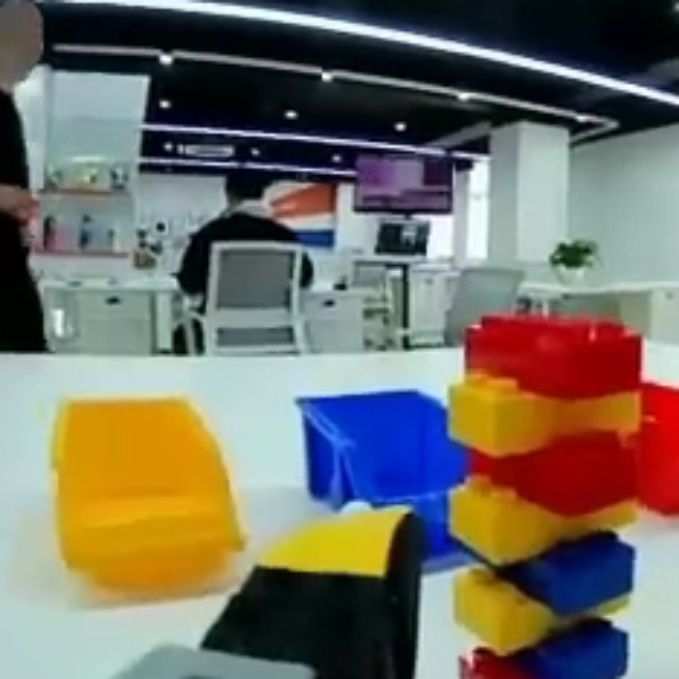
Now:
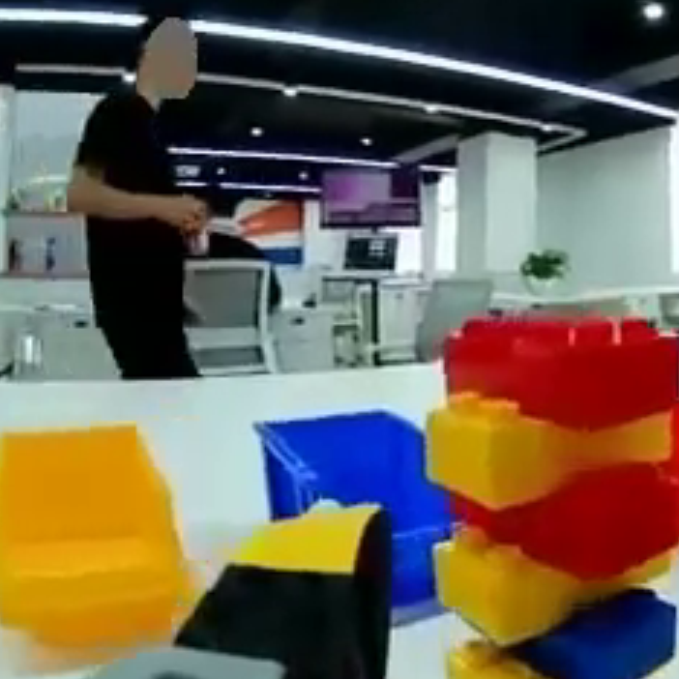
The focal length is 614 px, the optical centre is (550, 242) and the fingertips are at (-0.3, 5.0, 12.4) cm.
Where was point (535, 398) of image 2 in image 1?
[530, 377]
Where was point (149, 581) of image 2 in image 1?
[202, 528]
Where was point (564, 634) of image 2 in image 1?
[545, 559]
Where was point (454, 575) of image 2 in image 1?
[465, 508]
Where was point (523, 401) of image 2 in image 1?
[521, 379]
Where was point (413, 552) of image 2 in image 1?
[432, 510]
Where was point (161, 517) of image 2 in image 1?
[213, 476]
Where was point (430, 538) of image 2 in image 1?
[450, 499]
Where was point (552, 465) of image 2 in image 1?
[542, 427]
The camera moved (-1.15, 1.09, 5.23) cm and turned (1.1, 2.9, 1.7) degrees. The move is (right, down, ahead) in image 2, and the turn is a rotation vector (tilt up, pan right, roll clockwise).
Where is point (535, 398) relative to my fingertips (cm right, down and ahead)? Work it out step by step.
Same point in image 1: (530, 377)
Lens distortion: small
Without the rotation = (530, 377) rotated by (-1.1, -2.9, -1.7) degrees = (503, 391)
Shift in x = 503 - 535 = -32 px
Pixels from centre = 503 - 550 = -47 px
Depth = (focal length * move right - pixels from centre * move ahead) / shift = (614 * (-1.15) - (-47) * 5.23) / (-32) = (-706.1 - (-245.81)) / (-32) = -460.29 / (-32) = 14.4 cm
Right of the camera = (x - centre x) * depth / focal length = (535 - 550) * 14.4 / 614 = -0.4 cm
Down from the camera = (y - centre y) * depth / focal length = (398 - 242) * 14.4 / 614 = 3.7 cm
Offset = (right, down, depth) - fingertips = (-0.4, 3.7, 14.4) - (-0.3, 5.0, 12.4) = (-0.1, -1.3, 2.0) cm
Between the fingers? no
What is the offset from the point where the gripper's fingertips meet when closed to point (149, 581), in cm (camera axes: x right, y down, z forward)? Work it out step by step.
Same point in image 1: (202, 528)
Lens distortion: too large to triangulate
Depth ~ 22.5 cm
Right of the camera ~ -20.3 cm
Down from the camera ~ 17.1 cm
Offset = (right, down, depth) - fingertips = (-20.3, 17.1, 22.5) - (-0.3, 5.0, 12.4) = (-20.0, 12.1, 10.1) cm
Between the fingers? no
